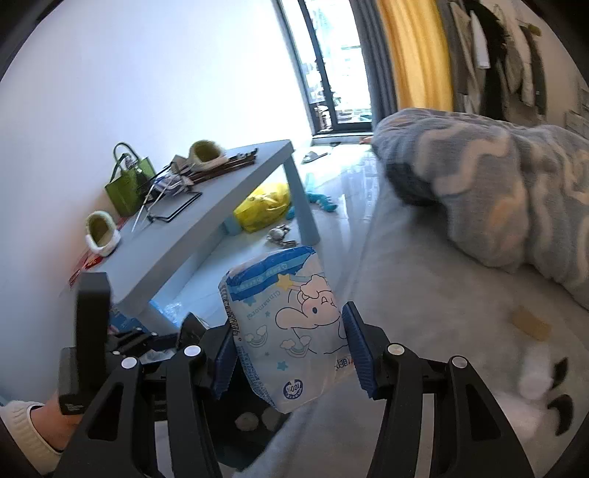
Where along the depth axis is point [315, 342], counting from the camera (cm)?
10.3
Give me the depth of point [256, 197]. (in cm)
113.7
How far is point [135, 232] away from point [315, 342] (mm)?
606
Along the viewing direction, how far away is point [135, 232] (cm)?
50.7
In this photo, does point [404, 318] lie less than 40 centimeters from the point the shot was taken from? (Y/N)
Y
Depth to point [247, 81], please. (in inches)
46.5
